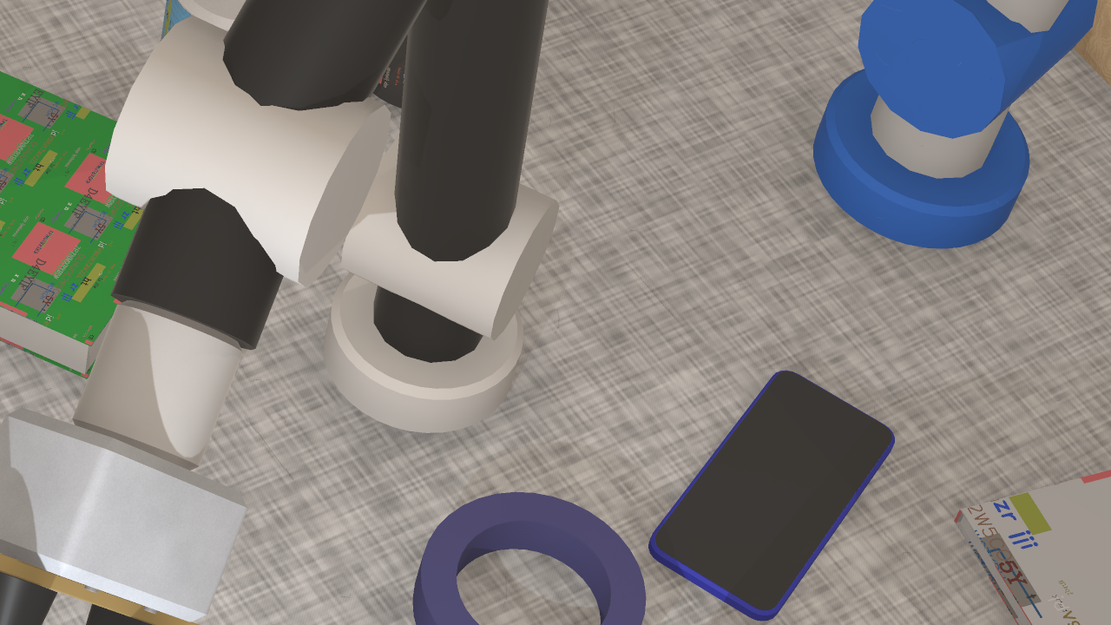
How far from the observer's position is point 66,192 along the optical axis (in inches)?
58.39

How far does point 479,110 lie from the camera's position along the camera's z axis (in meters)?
1.258

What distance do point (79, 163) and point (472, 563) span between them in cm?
30.1

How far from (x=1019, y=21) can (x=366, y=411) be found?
1.317ft

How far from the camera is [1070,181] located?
168.2cm

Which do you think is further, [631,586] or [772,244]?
[772,244]

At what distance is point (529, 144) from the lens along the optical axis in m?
1.612

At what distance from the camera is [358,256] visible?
4.586 feet

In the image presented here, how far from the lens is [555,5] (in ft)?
5.547

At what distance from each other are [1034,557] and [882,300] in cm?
18.6

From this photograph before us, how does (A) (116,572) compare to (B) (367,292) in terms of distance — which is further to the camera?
(B) (367,292)

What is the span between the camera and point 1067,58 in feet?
5.752

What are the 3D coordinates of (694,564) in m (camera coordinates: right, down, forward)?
(0.069, 0.126, 1.432)

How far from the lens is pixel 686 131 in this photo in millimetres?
1644

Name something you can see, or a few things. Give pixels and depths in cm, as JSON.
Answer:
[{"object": "phone", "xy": [772, 495], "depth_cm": 147.1}]

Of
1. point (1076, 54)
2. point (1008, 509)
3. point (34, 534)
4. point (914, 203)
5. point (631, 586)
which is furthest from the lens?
point (1076, 54)

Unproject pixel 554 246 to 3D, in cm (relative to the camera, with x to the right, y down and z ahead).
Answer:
(-0.1, -3.6, 156.5)

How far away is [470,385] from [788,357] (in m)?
0.198
